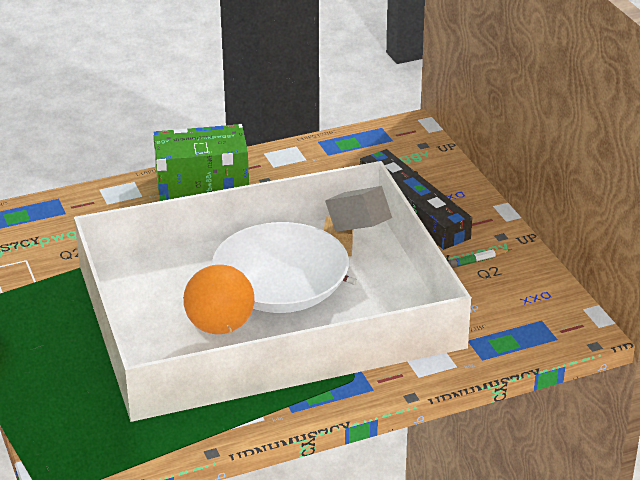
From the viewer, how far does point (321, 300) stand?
1.79 meters

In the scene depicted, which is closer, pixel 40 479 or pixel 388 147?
pixel 40 479

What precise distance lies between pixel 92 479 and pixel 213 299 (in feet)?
0.80

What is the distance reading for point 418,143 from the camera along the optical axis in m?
2.13

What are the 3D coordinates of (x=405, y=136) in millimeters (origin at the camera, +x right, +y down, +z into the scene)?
(121, -146, 2143)

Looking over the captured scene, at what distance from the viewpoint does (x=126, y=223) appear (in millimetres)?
1877

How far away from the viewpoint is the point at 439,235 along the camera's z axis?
1.92 m

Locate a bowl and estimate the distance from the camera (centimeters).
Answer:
(286, 264), 188.3 centimeters

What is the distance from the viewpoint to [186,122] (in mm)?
3667

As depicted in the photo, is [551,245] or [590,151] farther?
[551,245]

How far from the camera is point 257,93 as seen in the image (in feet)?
10.21

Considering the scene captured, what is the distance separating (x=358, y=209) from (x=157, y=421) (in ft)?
1.21

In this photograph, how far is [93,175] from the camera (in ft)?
11.42

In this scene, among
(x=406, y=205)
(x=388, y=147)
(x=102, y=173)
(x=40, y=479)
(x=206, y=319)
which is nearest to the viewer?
(x=40, y=479)

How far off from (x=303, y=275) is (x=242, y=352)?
23.1 cm

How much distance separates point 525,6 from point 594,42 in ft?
0.53

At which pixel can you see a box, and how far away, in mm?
(427, 202), 1947 mm

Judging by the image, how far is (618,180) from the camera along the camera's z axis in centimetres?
171.9

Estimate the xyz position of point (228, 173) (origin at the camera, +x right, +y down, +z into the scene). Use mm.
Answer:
(-120, -87, 1993)
